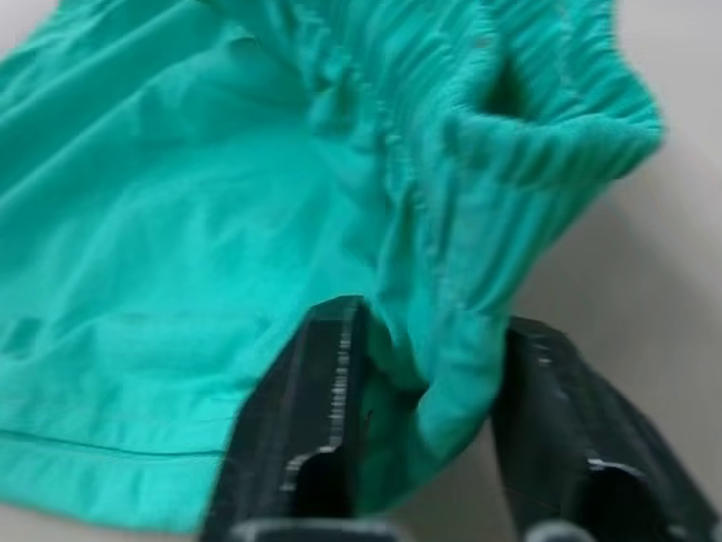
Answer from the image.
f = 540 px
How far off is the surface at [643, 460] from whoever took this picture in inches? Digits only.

2.4

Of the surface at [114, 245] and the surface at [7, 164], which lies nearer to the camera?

surface at [114, 245]

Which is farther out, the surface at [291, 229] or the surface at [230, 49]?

surface at [230, 49]

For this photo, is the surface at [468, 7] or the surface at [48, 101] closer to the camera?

surface at [468, 7]

